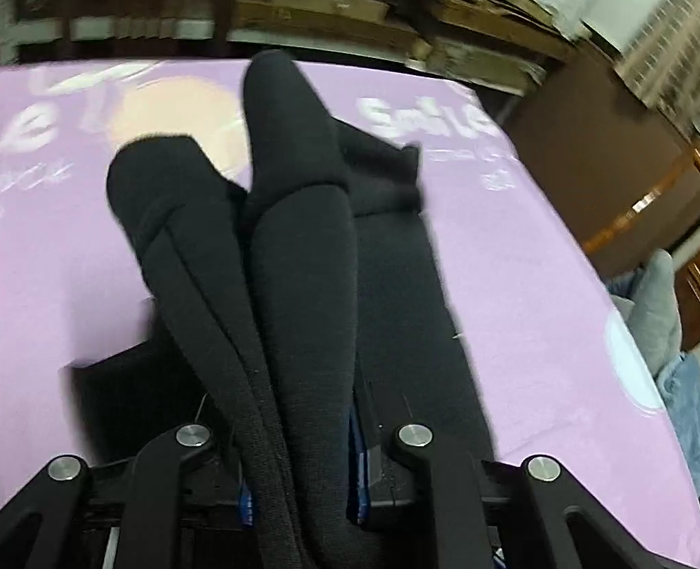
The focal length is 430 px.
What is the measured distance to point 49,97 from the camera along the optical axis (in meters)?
0.310

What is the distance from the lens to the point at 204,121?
377mm

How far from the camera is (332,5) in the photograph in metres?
0.954

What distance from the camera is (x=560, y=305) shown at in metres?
0.445

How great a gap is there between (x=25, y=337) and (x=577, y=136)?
64.15 inches

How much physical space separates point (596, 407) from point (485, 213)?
0.838 ft

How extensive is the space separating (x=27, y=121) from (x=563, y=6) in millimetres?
1489

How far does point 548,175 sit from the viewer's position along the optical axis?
4.783ft

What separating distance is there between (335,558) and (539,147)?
1.680 m

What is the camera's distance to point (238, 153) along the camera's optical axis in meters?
0.372

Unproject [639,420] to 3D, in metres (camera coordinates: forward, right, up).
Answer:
(0.403, 0.347, -0.167)

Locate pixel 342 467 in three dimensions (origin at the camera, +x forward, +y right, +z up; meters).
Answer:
(0.079, -0.001, -0.036)

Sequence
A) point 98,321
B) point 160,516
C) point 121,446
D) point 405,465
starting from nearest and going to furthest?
point 160,516 → point 405,465 → point 121,446 → point 98,321

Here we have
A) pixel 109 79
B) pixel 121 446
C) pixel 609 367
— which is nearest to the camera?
pixel 121 446

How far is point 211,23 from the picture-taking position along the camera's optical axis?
2.251 feet

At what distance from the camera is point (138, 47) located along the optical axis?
70.5 cm

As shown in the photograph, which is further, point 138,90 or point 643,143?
point 643,143

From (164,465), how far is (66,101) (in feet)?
1.332

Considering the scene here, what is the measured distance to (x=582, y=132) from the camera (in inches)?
51.51

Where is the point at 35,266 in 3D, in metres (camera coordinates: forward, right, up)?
(0.239, -0.219, 0.008)

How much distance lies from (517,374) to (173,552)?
1.183ft

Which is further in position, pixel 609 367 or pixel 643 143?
pixel 643 143

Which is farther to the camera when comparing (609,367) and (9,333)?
(609,367)
